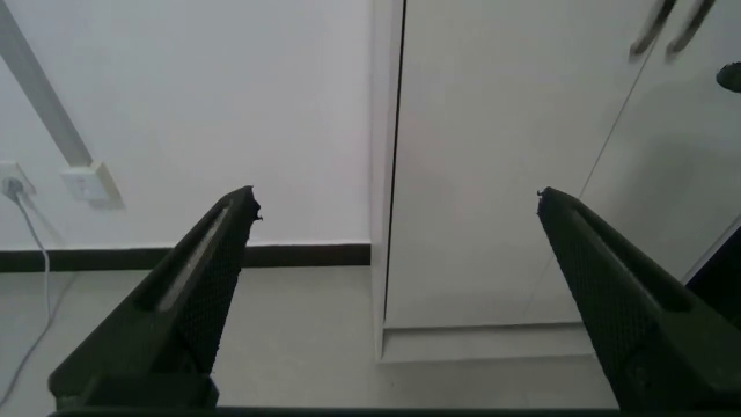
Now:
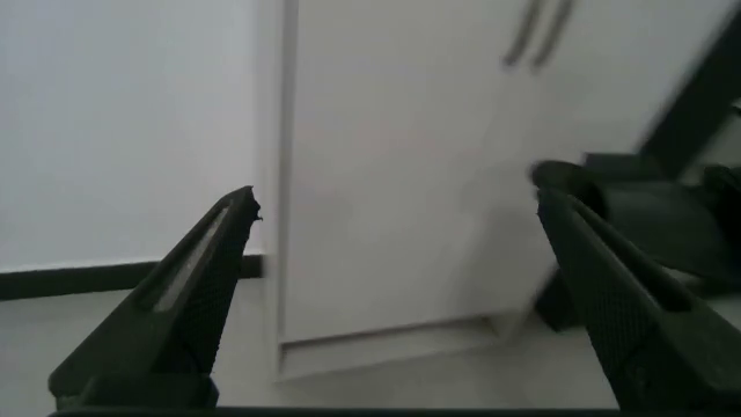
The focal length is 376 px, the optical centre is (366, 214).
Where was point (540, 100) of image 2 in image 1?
[675, 93]
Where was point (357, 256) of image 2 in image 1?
[460, 252]
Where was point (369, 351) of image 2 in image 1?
[468, 346]
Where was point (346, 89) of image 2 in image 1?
[457, 94]
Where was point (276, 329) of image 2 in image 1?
[381, 315]
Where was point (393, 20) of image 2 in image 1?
[506, 23]
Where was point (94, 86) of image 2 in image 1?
[237, 95]
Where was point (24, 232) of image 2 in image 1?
[184, 215]
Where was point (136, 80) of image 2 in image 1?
[269, 88]
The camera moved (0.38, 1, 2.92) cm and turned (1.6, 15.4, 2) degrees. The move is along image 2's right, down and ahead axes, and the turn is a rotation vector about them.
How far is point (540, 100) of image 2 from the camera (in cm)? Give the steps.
In image 1: (675, 93)
Lens distortion: too large to triangulate
Estimated depth ≈ 49.2 cm
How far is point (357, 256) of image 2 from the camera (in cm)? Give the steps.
In image 1: (460, 252)
Lens distortion: small
Without the rotation = (460, 252) rotated by (-1.6, -15.4, -2) degrees = (359, 260)
Disparity in y = 260 - 256 = 4 px, too small to triangulate
Estimated depth ≈ 57.8 cm
